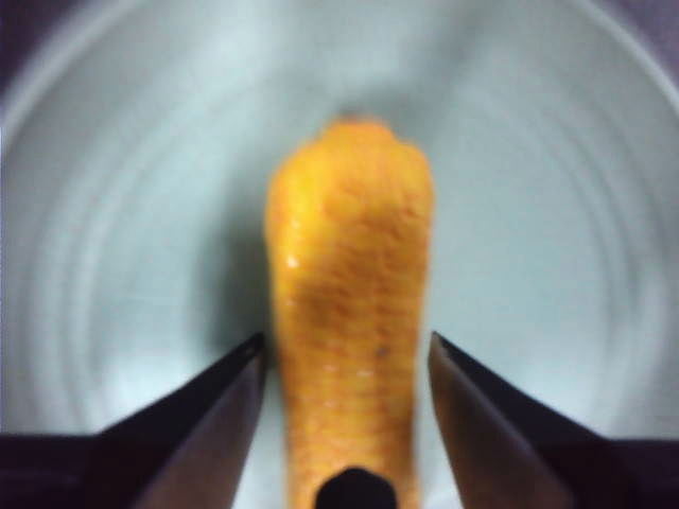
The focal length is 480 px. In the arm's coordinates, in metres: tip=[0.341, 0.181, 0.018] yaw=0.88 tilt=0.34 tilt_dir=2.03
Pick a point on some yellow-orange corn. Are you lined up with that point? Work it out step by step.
Yellow-orange corn: pixel (351, 318)
Where the gripper would land: (347, 345)
Error right in the image ≈ -0.004 m
Error up in the image ≈ 0.012 m
Image right, in the arm's axes = (cos(yaw), sin(yaw)) = (cos(0.88), sin(0.88)) = (0.637, 0.771)
Image up, in the arm's axes = (-sin(yaw), cos(yaw)) = (-0.771, 0.637)
Move = error right × image right + error up × image up = -0.004 × (0.637, 0.771) + 0.012 × (-0.771, 0.637) = (-0.012, 0.005) m
New position = tip + move = (0.341, 0.181) + (-0.012, 0.005) = (0.329, 0.186) m
Length of the move = √((-0.012)² + 0.005²) = 0.013 m
Lined up (within 0.02 m)? 0.013 < 0.02, so yes
